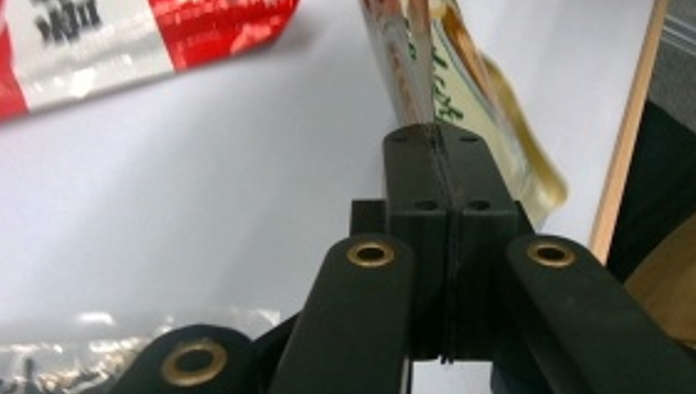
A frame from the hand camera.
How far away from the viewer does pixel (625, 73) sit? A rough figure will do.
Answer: 0.27 m.
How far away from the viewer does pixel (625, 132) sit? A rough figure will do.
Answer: 0.25 m.
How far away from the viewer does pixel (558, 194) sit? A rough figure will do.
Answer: 0.23 m.
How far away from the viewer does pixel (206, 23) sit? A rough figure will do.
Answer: 0.24 m.
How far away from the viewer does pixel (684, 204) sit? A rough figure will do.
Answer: 0.33 m.
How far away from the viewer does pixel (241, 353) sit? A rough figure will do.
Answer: 0.06 m.
